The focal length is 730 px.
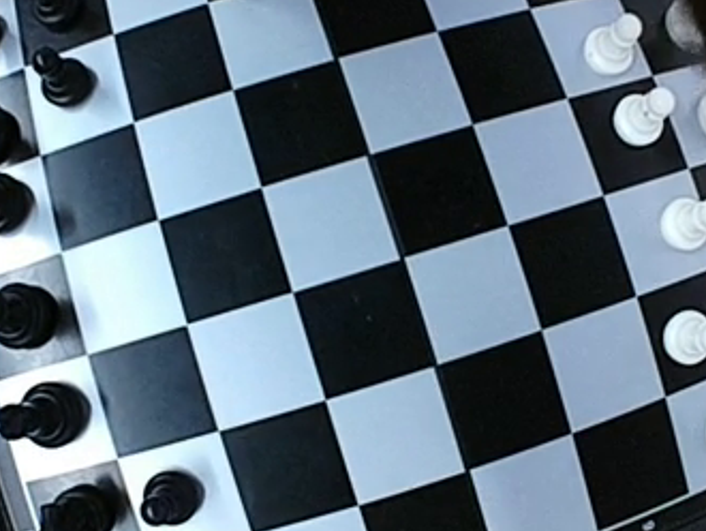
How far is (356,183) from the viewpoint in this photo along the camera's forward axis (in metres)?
0.208

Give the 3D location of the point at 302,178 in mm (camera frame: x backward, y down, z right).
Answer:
(-208, -25, -14)

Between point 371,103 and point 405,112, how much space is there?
1.0 centimetres

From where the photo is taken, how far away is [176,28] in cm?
21.3

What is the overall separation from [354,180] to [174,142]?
0.054 m

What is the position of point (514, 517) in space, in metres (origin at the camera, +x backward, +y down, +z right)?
(-0.197, 0.072, 0.047)

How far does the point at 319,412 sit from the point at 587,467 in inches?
3.13

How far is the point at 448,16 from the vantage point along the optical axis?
0.214 metres

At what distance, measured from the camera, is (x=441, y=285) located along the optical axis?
0.205 meters

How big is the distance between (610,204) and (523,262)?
0.108ft

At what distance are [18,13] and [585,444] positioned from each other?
0.736 feet

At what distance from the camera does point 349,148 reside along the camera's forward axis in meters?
0.209

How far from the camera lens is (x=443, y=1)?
215mm

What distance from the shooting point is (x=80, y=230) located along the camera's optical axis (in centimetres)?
20.5

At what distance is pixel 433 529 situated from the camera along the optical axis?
197mm

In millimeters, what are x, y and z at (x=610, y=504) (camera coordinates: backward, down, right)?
(-198, 70, 76)

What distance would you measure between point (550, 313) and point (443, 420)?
4.3 cm

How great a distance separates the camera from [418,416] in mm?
200
